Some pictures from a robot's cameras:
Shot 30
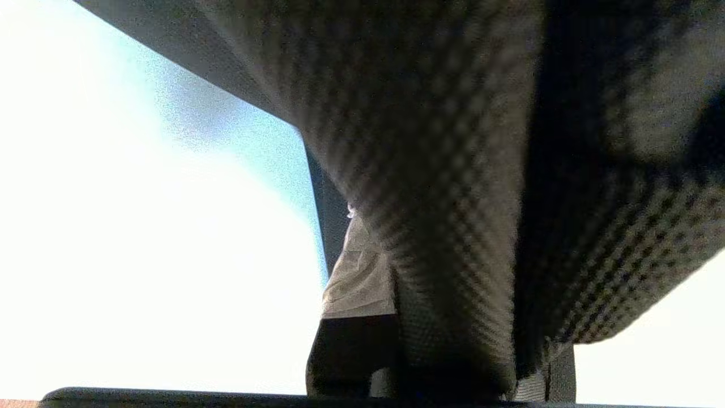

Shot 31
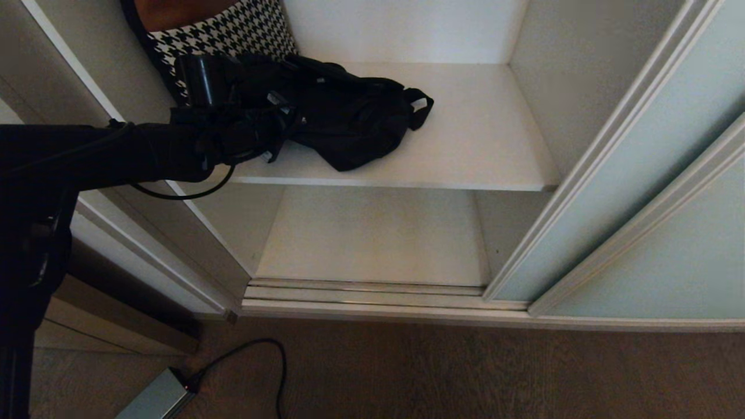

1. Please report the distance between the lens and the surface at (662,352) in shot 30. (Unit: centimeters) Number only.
44.3
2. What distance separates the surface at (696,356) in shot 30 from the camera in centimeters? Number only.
42.5
